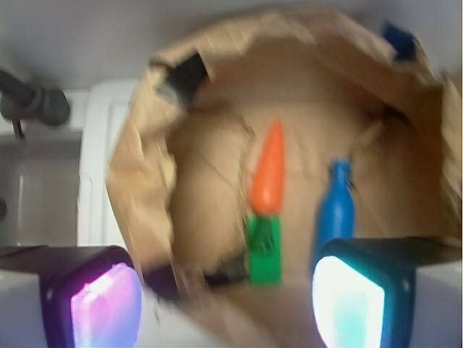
To pick up the carrot, how wide is it across? Answer in cm.
The breadth of the carrot is about 2.5 centimeters.
camera to the carrot distance pls
Answer in cm.
The depth of the carrot is 21.8 centimeters.
